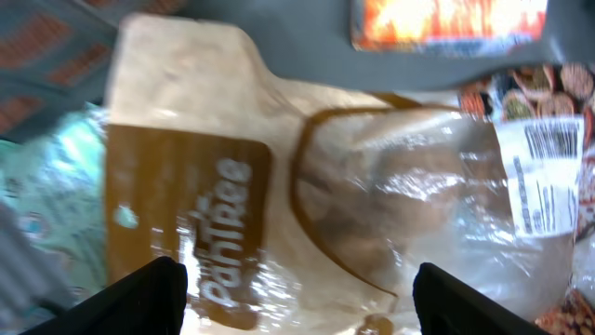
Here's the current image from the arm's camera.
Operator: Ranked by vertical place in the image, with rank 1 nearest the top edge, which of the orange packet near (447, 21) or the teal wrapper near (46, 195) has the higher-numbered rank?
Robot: the teal wrapper
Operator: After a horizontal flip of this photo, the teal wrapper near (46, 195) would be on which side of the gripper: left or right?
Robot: right
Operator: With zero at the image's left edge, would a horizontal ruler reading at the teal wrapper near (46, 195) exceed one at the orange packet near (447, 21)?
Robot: no
